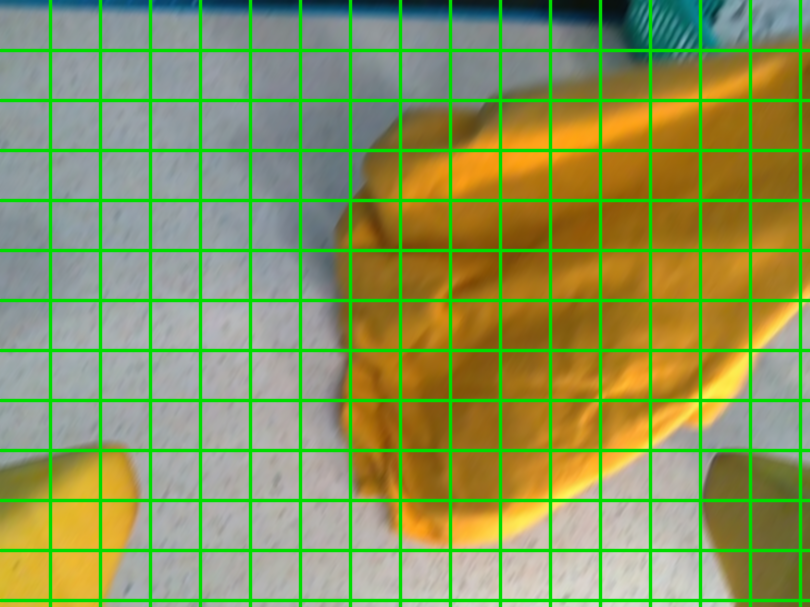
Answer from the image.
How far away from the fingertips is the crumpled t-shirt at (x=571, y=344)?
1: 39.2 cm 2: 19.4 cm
2: 19.4 cm
